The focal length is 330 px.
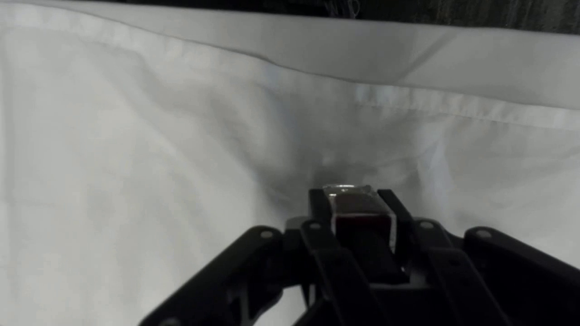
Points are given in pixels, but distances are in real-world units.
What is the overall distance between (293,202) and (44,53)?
15.7cm

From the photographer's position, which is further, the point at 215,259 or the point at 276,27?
the point at 276,27

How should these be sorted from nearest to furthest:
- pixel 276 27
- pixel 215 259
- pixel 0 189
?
pixel 215 259
pixel 276 27
pixel 0 189

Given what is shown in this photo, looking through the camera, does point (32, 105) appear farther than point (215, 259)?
Yes

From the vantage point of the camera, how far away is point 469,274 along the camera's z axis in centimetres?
9.2

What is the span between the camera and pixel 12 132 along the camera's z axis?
0.617ft

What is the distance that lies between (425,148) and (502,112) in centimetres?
4.3

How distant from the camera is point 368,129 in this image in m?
0.181

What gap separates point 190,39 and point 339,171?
0.349 feet

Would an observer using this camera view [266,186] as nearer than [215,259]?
No

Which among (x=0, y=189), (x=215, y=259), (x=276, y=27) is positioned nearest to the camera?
(x=215, y=259)

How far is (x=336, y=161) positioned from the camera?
18.6 centimetres

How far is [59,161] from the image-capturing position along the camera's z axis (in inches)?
7.54

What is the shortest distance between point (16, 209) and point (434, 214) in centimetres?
24.7

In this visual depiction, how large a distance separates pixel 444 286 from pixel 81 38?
7.88 inches

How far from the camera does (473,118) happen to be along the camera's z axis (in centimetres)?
17.8

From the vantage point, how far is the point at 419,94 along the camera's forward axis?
177 millimetres

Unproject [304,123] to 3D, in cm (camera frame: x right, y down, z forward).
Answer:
(0.7, -2.3, 18.2)

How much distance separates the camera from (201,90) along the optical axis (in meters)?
0.180

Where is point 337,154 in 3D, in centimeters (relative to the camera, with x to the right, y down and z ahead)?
(2.6, -0.6, 18.5)

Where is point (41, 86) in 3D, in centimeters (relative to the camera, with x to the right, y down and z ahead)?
(-13.6, -4.3, 18.2)

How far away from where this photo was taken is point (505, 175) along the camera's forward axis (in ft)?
0.606

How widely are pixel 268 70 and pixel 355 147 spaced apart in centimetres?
6.3
